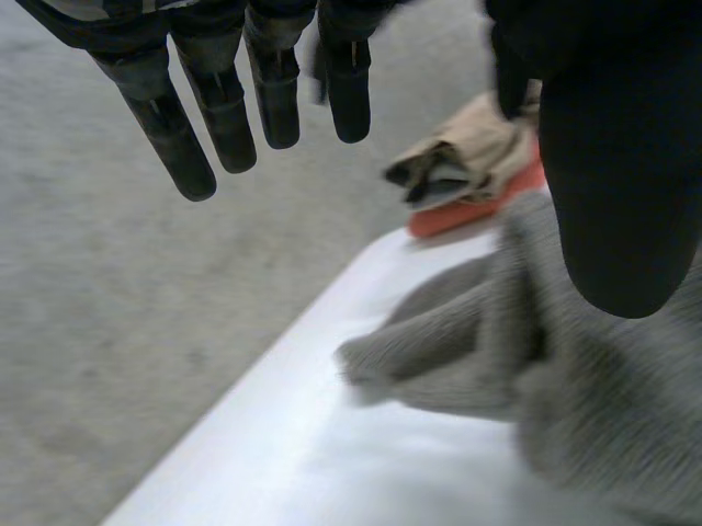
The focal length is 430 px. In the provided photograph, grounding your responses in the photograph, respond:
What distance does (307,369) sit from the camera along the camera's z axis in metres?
0.517

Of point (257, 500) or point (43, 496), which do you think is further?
point (43, 496)

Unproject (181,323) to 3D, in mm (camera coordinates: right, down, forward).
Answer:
(-255, 86, 643)

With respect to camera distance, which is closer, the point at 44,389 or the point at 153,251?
the point at 44,389

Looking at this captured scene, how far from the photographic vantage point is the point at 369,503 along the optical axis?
262mm

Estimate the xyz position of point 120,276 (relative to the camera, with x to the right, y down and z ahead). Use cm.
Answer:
(-32.8, 1.4, 60.5)

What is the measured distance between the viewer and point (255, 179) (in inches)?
30.94

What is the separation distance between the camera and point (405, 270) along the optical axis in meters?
0.606

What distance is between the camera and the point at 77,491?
51.8cm

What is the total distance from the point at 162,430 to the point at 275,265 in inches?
12.40

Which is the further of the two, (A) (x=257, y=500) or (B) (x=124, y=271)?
(B) (x=124, y=271)

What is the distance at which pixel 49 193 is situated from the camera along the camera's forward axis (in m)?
0.576

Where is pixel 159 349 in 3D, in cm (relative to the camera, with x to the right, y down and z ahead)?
(-27.6, 11.8, 61.5)

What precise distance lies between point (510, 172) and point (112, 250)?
0.540 m

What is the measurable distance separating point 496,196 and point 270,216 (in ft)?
1.384

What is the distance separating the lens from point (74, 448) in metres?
0.526

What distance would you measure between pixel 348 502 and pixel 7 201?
1.857 ft

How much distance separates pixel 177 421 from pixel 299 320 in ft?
0.811

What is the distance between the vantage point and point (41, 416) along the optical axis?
1.686 feet

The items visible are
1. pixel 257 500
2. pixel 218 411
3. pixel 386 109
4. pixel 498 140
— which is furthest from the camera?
pixel 386 109

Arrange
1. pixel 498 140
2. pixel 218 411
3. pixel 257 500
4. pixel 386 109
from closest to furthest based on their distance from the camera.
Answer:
pixel 257 500
pixel 498 140
pixel 218 411
pixel 386 109

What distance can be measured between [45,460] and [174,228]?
34.5 cm

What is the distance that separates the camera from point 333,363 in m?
0.481
